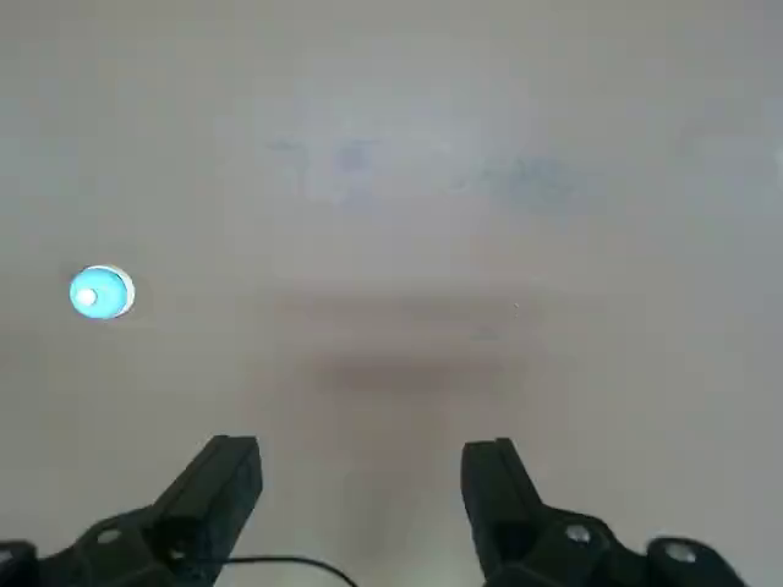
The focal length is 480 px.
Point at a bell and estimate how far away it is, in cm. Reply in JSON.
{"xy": [99, 295], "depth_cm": 53.0}
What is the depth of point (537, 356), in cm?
59.3
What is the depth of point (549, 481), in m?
0.63
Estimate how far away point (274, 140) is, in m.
0.54
